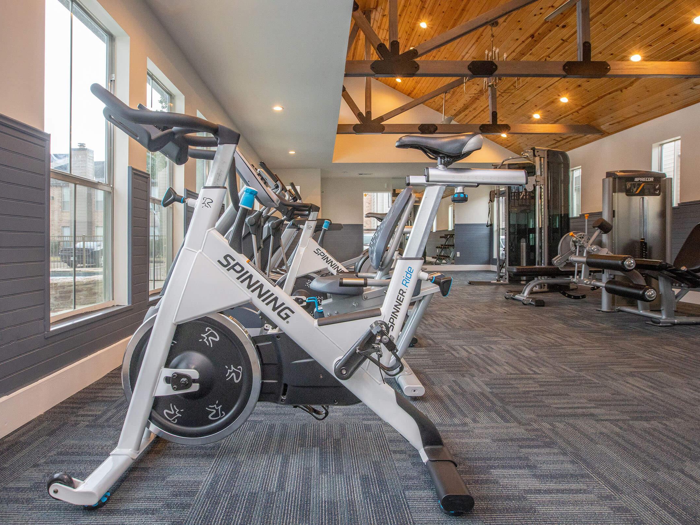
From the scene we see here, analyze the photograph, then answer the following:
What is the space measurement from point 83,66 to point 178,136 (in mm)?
1845

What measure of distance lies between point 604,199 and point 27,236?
17.0 ft

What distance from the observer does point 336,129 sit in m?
6.63

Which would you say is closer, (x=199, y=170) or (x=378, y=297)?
(x=378, y=297)

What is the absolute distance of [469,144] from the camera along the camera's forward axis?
4.14 feet

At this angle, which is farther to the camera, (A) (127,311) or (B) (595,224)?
(B) (595,224)

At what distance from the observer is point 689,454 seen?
1.48 meters

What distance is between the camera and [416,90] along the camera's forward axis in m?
8.93

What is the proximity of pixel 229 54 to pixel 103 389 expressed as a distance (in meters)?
3.29

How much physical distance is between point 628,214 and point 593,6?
2.49 metres

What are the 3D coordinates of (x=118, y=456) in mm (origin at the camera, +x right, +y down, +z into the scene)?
(-698, 586, 1183)

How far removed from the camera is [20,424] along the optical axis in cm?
162

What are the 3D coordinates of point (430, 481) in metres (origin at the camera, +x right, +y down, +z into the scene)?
(0.26, 0.71, 1.29)

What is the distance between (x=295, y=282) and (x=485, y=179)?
7.31 feet

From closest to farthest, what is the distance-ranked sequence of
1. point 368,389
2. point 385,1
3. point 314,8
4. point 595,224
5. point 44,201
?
point 368,389
point 44,201
point 314,8
point 595,224
point 385,1

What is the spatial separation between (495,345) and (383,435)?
178 centimetres

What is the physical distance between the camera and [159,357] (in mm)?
1187

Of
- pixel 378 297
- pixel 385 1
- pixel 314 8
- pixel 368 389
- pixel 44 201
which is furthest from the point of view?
pixel 385 1

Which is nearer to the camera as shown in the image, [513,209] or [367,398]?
[367,398]

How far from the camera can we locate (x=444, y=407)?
1.91m

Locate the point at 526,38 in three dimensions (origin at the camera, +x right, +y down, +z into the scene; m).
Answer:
(2.49, -3.15, 5.63)

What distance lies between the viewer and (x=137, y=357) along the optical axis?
50.9 inches

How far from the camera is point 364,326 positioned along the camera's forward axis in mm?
1293
